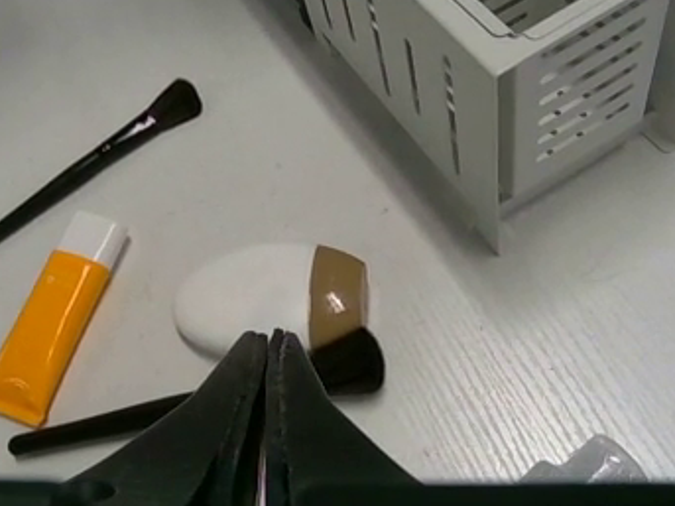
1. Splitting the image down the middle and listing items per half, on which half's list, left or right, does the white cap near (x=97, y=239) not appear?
Right.
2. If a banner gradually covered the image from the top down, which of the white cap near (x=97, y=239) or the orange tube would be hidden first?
The white cap.
